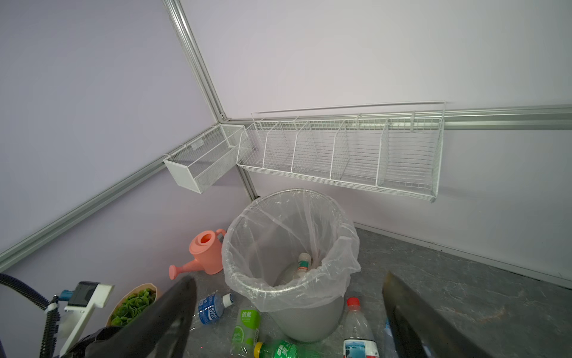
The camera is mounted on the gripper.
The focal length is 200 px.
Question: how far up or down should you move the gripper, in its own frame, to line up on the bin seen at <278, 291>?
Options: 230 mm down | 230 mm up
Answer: 230 mm down

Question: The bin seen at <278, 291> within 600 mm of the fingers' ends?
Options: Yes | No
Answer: Yes

